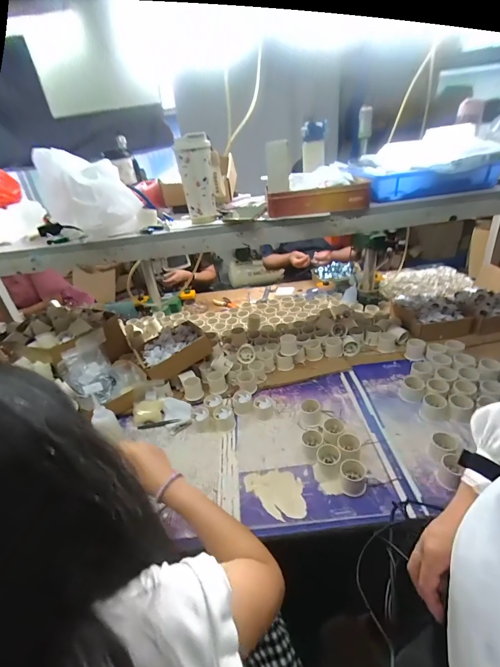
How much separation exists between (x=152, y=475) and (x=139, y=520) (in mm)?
235

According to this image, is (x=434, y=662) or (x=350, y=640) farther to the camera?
(x=350, y=640)

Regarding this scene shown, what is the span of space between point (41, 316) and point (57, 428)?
94.5 centimetres

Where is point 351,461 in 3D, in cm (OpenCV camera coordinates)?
(21.9, 27.7, 70.1)

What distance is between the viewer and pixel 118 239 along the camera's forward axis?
771 millimetres

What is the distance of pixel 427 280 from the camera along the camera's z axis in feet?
4.78

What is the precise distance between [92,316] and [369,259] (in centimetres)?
106.2

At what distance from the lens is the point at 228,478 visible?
29.53 inches

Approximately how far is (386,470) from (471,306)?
0.72 metres

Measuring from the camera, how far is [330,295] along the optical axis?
4.502ft

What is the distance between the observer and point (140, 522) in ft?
1.15

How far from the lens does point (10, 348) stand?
999 mm

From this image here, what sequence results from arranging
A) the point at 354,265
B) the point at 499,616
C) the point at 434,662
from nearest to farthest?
1. the point at 499,616
2. the point at 434,662
3. the point at 354,265

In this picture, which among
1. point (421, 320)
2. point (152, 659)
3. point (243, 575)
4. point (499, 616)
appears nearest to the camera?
point (499, 616)

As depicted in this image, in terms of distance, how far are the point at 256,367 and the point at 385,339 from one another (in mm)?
430

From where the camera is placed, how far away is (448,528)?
391 millimetres

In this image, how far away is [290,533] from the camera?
25.08 inches

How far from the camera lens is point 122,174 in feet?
3.00

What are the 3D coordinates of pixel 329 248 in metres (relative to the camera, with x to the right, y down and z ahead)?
(0.444, -0.476, 1.815)

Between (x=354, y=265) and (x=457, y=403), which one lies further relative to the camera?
(x=354, y=265)

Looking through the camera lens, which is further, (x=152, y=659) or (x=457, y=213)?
(x=457, y=213)

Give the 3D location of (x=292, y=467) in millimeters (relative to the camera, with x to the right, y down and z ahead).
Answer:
(99, 313, 759)

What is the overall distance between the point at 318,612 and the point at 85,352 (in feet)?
3.21
